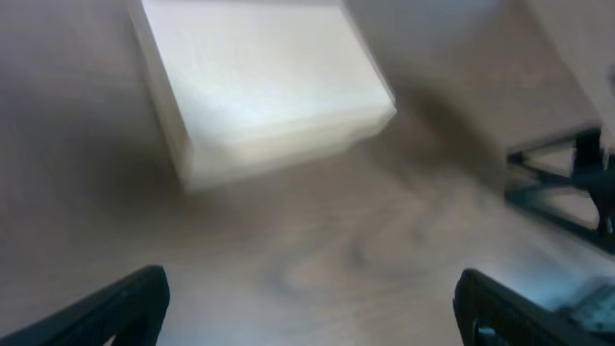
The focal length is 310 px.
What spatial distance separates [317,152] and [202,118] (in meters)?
0.18

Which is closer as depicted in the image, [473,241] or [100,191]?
[100,191]

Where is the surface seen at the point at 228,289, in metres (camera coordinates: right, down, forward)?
(-0.072, 0.103, 0.275)

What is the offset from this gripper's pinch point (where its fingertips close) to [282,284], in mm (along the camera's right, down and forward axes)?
(-25, 72, 201)

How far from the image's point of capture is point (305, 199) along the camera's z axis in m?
0.34

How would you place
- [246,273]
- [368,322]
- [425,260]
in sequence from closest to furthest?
[246,273]
[368,322]
[425,260]

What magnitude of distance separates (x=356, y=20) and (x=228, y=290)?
17.10 inches

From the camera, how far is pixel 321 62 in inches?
10.99

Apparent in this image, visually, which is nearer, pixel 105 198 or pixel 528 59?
pixel 105 198

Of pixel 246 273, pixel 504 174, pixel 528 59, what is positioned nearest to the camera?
pixel 246 273

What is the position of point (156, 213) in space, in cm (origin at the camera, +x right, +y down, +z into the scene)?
(-13.5, 3.5, 27.2)

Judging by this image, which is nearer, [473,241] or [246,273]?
[246,273]

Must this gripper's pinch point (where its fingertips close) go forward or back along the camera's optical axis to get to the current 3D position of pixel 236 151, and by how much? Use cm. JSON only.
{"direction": "forward", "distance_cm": 14.9}

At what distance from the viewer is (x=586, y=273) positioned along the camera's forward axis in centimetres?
50.6

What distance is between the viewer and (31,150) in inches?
9.84

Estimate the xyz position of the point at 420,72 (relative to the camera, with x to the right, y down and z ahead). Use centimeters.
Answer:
(18.3, -16.7, 51.5)

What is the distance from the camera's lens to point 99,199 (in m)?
0.26

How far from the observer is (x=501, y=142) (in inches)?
21.27

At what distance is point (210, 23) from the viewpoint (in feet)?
0.80

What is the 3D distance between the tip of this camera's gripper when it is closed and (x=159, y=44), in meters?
0.20

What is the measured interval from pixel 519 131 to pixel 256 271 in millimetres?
557

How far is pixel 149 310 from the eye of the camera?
0.288 feet

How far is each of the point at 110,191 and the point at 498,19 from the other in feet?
2.79

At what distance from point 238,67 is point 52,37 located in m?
0.20

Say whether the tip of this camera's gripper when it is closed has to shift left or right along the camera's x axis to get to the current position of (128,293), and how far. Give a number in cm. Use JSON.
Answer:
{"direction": "left", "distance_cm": 4.4}

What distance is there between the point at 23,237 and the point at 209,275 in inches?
5.45

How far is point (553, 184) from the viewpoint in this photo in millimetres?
258
